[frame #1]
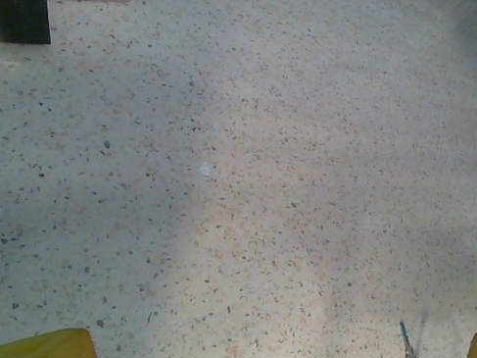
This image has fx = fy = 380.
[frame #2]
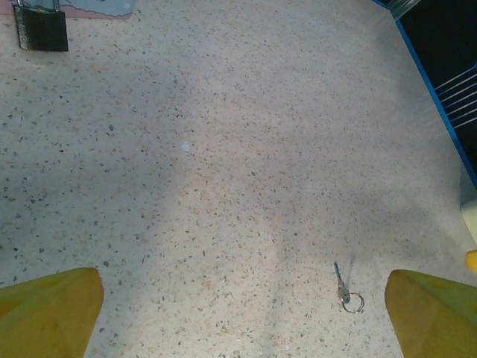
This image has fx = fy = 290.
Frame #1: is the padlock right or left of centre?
left
